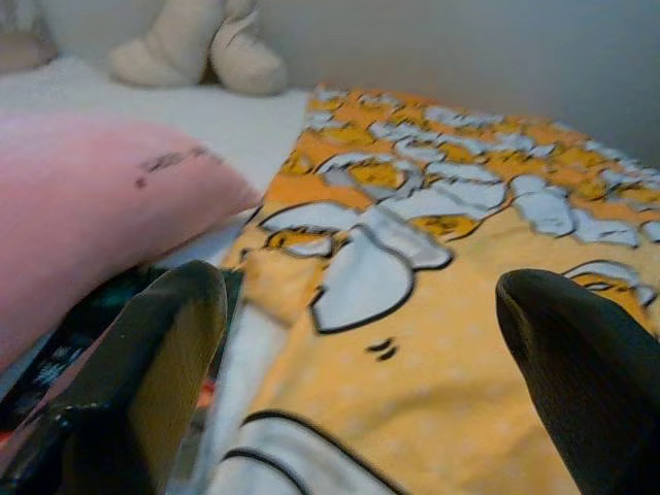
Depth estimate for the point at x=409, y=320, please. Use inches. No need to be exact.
It's roughly 13 inches from the lens.
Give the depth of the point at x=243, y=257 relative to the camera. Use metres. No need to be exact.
About 0.43 metres from the camera.
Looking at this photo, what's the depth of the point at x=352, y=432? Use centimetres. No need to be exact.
The depth is 28 centimetres.
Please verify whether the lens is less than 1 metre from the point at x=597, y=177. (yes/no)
yes
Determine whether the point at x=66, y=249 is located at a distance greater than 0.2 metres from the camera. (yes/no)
yes
